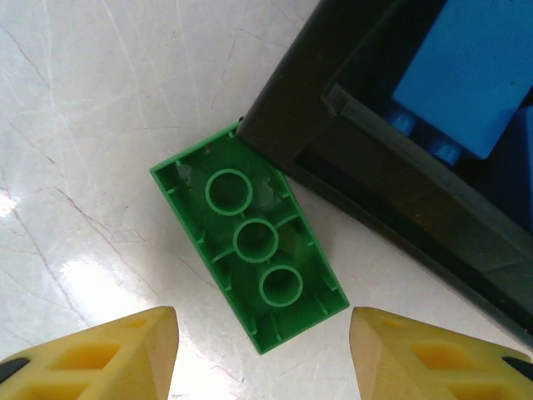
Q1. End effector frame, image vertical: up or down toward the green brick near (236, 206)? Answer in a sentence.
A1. In the gripper's camera frame, the direction toward the green brick is up.

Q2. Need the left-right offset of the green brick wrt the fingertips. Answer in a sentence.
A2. With respect to the gripper tips, the lateral displacement of the green brick is 8 mm left.

